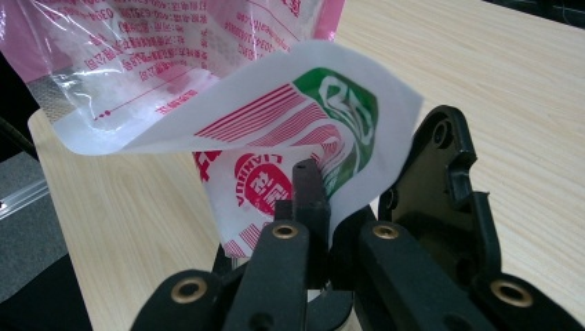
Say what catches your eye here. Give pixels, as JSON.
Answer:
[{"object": "bag", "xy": [228, 104]}]

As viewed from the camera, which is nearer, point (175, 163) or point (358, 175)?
point (358, 175)

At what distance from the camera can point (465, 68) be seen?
0.351 meters

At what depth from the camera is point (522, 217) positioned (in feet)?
0.780

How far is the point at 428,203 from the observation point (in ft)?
0.289

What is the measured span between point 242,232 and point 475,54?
372 millimetres

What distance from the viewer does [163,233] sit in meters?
0.270

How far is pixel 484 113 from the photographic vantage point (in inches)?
12.05

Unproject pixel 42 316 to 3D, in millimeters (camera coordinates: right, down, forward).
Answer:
(-256, 155, 306)

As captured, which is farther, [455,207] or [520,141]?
[520,141]

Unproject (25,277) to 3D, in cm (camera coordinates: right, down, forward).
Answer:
(-83.2, 35.2, 93.1)

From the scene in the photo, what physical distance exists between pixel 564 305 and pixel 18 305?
1.621 feet

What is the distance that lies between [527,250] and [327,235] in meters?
0.224

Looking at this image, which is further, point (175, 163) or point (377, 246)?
point (175, 163)

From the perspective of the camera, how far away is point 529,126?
0.951 feet

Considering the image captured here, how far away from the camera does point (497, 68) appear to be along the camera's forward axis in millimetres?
344

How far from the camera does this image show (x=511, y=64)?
0.345 metres

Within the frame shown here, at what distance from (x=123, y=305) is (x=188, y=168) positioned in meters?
0.134
